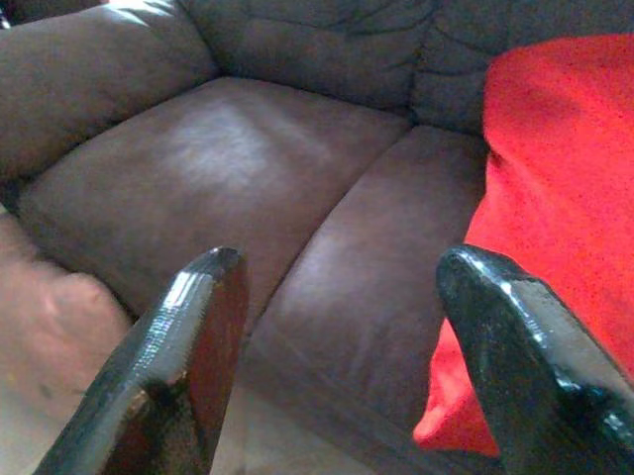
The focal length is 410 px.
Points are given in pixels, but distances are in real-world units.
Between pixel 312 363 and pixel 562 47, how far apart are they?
1.836ft

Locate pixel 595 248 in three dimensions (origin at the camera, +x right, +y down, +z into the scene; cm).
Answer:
(24.8, 1.0, 36.2)

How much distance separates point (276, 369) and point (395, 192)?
292 millimetres

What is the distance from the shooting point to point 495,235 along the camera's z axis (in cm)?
41.4

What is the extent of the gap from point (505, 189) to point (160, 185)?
1.573ft

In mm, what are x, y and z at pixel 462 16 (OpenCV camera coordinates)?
(232, -364, 661)

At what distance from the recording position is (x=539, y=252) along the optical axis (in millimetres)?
377

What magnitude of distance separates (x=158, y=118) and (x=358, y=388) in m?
0.624

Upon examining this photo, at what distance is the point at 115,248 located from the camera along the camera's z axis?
1.982 feet

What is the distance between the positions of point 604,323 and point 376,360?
0.213 meters

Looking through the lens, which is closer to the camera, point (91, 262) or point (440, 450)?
point (440, 450)

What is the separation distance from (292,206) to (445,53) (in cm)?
39.2

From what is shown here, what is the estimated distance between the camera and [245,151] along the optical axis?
25.59 inches

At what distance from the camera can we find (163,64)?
33.36 inches

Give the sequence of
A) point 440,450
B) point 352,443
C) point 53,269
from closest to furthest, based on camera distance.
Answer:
point 440,450, point 352,443, point 53,269

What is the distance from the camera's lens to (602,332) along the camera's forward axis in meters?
0.319

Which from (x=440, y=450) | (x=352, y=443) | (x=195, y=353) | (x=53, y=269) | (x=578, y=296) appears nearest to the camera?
(x=195, y=353)

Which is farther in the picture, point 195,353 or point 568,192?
point 568,192

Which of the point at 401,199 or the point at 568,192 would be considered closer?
the point at 568,192

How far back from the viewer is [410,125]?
2.491ft

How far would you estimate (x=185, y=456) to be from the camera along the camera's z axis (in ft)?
0.207

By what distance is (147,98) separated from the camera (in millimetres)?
818

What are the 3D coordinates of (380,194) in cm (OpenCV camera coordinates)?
(8.6, -6.2, 58.2)
